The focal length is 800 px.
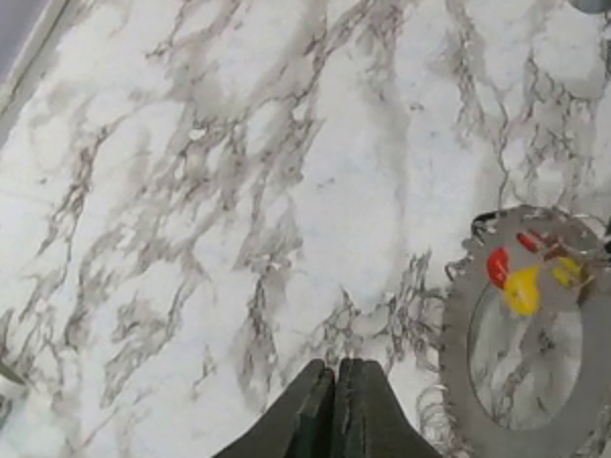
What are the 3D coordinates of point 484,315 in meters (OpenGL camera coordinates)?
(0.104, -0.050, -0.452)

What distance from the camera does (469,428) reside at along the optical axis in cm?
42.9

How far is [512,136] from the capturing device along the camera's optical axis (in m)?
0.497

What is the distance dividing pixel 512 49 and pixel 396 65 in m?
0.077

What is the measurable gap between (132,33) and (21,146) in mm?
117

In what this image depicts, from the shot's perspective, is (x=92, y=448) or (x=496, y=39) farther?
(x=496, y=39)

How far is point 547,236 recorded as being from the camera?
15.07 inches

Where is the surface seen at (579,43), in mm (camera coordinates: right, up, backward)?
(179, 121, -513)

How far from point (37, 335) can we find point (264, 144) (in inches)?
7.61

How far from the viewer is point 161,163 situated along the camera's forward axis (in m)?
0.558

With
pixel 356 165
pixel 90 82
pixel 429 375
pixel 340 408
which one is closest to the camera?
pixel 340 408

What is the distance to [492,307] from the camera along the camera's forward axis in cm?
45.3

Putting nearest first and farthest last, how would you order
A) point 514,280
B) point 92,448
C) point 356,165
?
point 514,280 < point 92,448 < point 356,165

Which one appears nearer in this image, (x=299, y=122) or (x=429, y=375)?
(x=429, y=375)

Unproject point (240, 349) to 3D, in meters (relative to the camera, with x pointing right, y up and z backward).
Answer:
(-0.039, -0.074, -0.487)

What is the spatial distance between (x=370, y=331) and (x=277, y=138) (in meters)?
0.152

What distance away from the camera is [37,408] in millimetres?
506

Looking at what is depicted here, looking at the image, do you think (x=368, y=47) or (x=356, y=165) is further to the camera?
(x=368, y=47)

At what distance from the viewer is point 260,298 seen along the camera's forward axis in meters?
0.497

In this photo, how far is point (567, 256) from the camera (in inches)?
14.60

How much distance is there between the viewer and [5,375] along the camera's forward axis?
0.497m

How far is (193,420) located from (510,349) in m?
0.191

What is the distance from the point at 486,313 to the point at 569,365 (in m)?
0.056
